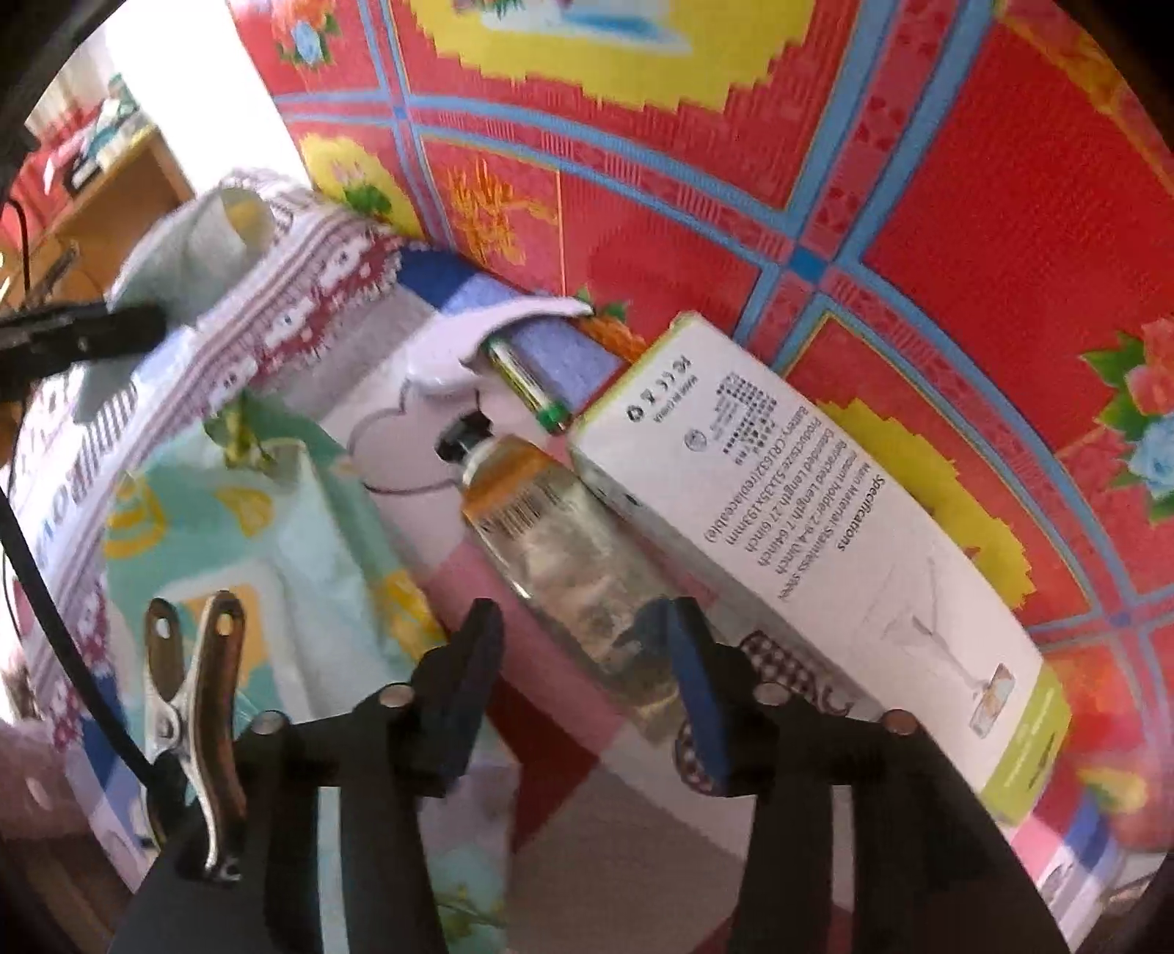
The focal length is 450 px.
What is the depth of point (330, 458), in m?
0.133
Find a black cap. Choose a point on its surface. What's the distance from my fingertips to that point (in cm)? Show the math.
Where the fingertips would meet: pixel (592, 617), depth ≈ 12.9 cm
Black cap: pixel (467, 432), depth ≈ 13.3 cm
Ahead = object depth - fingertip depth = 13.3 - 12.9 = 0.4 cm
Right of the fingertips ≈ -3.8 cm
Down from the fingertips ≈ -5.5 cm
Straight-line distance = √(ahead² + right² + down²) = √(0.4² + (-3.8)² + (-5.5)²) = 6.7 cm
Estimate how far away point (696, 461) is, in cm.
10.3
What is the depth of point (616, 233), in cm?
11.0
